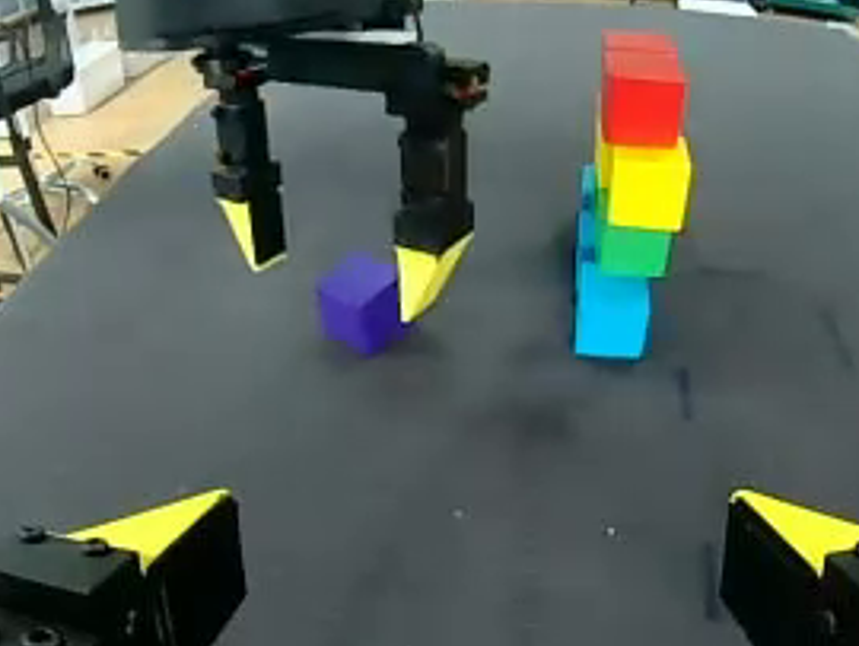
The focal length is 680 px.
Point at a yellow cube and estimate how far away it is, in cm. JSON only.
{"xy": [647, 179], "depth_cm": 25.7}
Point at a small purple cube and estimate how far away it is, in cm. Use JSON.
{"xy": [354, 297], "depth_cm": 28.2}
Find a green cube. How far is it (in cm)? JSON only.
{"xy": [637, 256], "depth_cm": 27.3}
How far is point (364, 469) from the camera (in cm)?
24.6
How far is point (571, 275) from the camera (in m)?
0.34
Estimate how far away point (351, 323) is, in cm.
28.5
